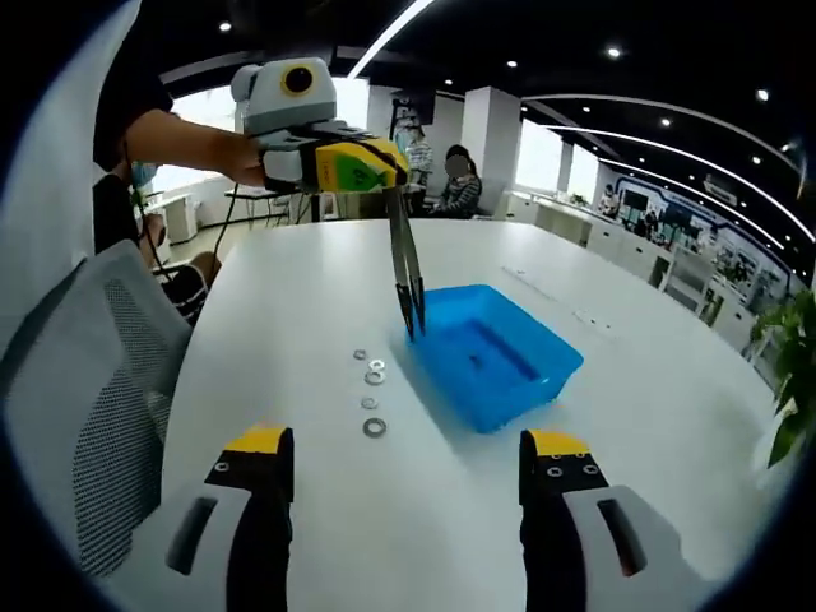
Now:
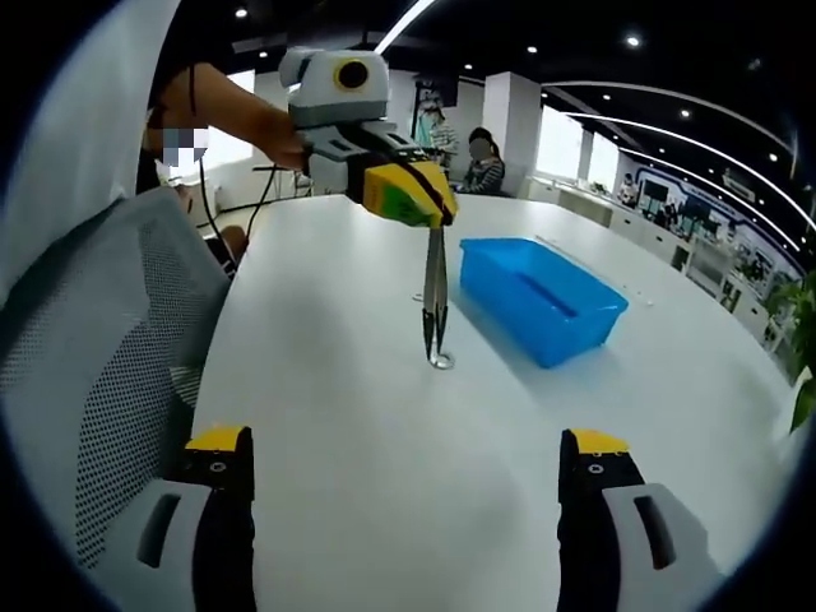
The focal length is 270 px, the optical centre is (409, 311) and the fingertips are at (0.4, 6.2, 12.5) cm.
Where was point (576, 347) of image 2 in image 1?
[523, 406]
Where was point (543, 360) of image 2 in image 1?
[483, 426]
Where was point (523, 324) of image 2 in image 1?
[463, 390]
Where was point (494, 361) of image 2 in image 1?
[431, 429]
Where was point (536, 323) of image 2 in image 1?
[474, 392]
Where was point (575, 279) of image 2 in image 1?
[530, 331]
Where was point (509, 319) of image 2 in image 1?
[451, 382]
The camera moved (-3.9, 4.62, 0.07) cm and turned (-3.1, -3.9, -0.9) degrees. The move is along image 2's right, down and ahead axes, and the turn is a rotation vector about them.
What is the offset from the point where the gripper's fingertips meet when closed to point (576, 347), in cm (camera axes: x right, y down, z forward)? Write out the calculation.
In image 1: (523, 406)
Lens distortion: too large to triangulate
Estimated depth ≈ 19.9 cm
Right of the camera ≈ 14.5 cm
Down from the camera ≈ 3.1 cm
From the fingertips = (right, down, depth) − fingertips = (14.5, 3.1, 19.9) − (0.4, 6.2, 12.5) = (14.1, -3.1, 7.4) cm
Between the fingers? no
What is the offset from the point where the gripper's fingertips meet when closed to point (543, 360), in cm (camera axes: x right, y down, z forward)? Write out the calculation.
In image 1: (483, 426)
Lens distortion: too large to triangulate
Estimated depth ≈ 20.2 cm
Right of the camera ≈ 11.2 cm
Down from the camera ≈ 4.0 cm
From the fingertips = (right, down, depth) − fingertips = (11.2, 4.0, 20.2) − (0.4, 6.2, 12.5) = (10.8, -2.2, 7.7) cm
Between the fingers? no
